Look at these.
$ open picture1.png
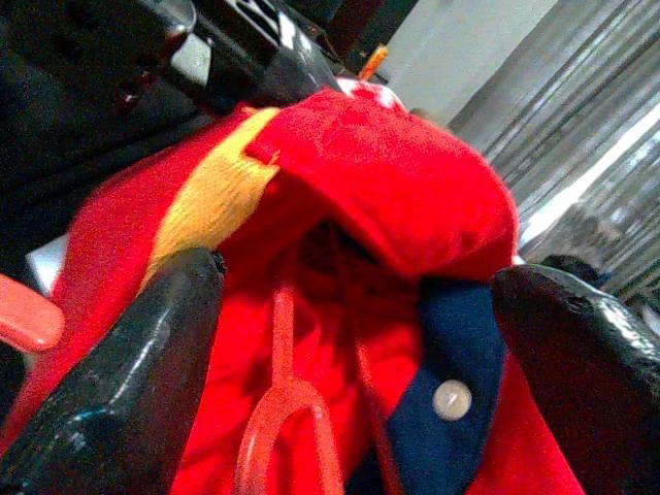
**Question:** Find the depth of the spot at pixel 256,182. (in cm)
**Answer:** 10.4 cm

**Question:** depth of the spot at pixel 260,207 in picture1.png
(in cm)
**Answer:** 11.5 cm

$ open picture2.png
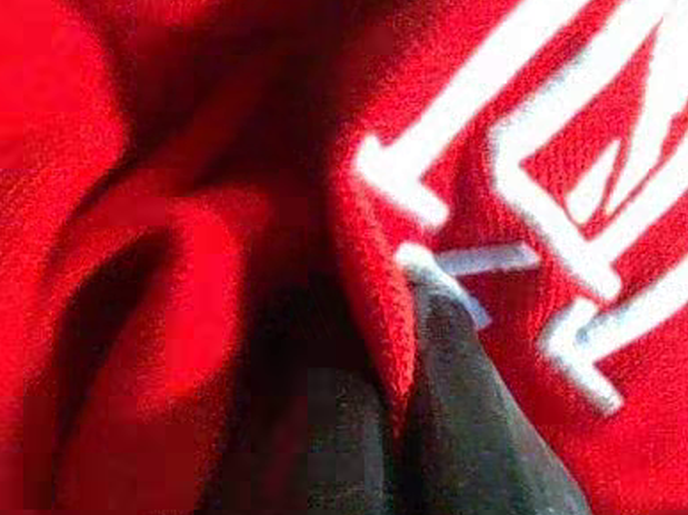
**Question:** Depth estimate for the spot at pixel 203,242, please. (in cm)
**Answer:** 7.6 cm

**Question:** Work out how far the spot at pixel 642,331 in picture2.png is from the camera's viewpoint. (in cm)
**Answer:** 10.7 cm

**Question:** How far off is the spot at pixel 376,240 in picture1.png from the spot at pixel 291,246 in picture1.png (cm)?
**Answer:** 3.9 cm

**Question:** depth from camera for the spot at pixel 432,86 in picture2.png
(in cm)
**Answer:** 7.9 cm

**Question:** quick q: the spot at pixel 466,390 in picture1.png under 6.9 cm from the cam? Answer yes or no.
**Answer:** No

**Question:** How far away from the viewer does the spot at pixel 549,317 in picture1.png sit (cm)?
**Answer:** 8.1 cm

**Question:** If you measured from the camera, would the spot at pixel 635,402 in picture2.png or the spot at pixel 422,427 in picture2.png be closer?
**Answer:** The spot at pixel 422,427 in picture2.png

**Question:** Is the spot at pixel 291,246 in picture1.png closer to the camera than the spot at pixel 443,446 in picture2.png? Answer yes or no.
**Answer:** No

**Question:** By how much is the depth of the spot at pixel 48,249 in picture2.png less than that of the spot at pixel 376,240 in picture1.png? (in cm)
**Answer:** 4.5 cm

